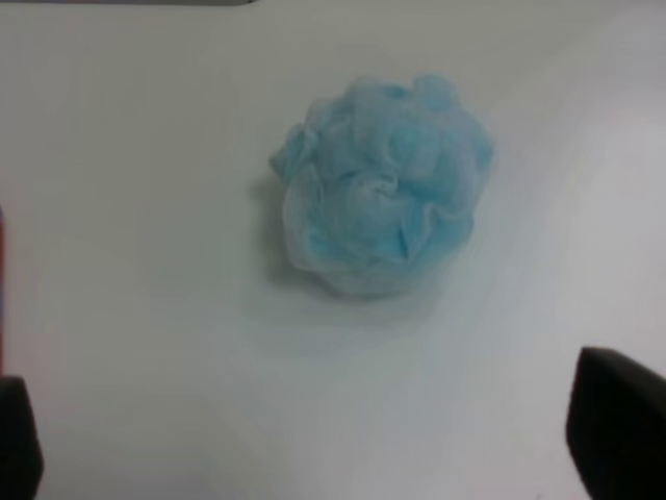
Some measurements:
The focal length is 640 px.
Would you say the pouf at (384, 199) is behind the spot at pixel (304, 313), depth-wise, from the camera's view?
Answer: no
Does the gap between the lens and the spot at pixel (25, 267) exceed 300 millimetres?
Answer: yes
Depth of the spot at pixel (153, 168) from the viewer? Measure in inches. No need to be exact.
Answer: Looks like 19 inches.
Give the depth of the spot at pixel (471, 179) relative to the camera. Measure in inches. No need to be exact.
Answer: Looks like 14 inches.
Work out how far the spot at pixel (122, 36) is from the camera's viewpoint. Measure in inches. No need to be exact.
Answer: About 22 inches from the camera.
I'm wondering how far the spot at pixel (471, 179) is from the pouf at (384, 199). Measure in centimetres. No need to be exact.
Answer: Straight line: 5 centimetres.
